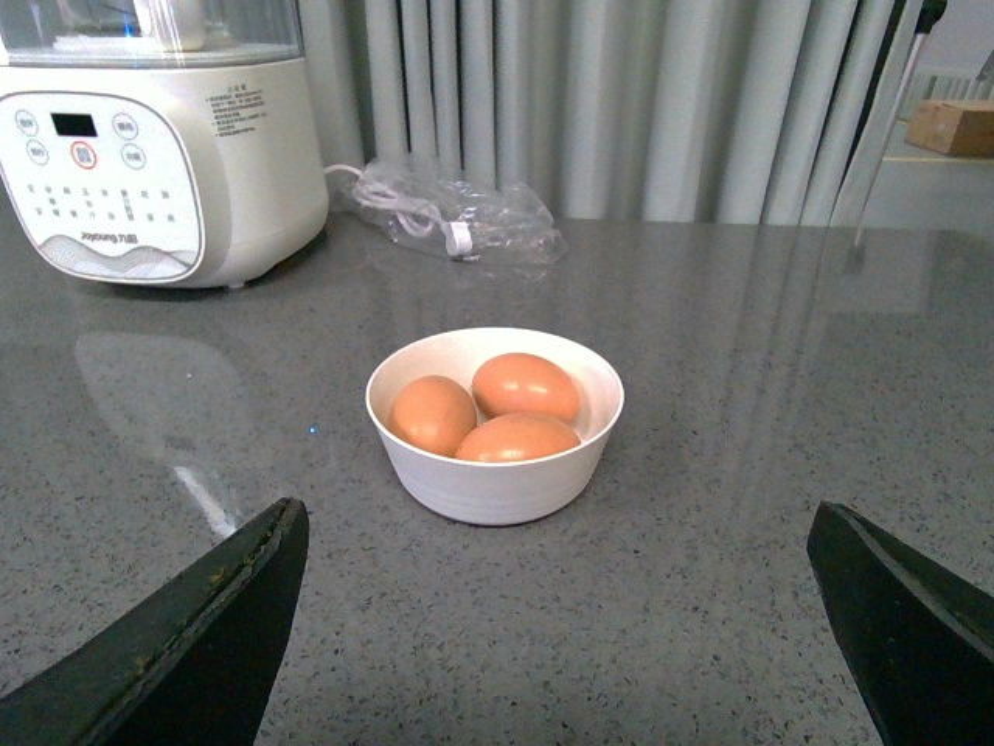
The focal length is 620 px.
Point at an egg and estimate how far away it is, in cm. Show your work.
Location: (516, 381)
Endpoints: (472, 382), (577, 390)
Span in the image = √((577 − 472)² + (390 − 382)²) = 105 px
Actual span ≈ 5.3 cm
Depth = focal length × actual span ÷ span in the image = 620 × 5.3 ÷ 105 = 31.3 cm
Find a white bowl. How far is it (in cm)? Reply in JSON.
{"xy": [463, 490], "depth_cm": 25.4}
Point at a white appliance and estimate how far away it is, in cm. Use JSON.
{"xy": [160, 159], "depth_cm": 41.4}
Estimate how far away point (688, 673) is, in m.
0.214
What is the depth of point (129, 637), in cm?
6.7
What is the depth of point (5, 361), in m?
0.403
